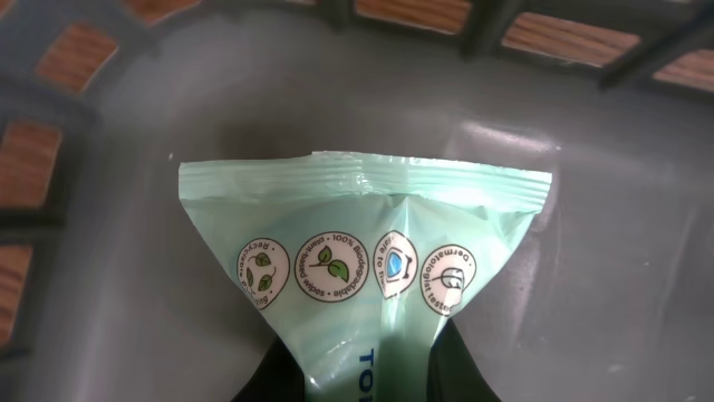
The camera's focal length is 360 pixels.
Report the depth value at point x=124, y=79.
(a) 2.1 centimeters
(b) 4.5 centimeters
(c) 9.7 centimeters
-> c
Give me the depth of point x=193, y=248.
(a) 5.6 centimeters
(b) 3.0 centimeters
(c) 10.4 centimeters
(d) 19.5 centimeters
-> c
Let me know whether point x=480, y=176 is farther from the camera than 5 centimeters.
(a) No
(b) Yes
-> b
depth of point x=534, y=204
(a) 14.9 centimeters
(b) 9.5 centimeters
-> b
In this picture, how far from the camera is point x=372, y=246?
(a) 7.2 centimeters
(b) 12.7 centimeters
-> a
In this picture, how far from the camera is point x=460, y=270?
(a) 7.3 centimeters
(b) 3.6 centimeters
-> a
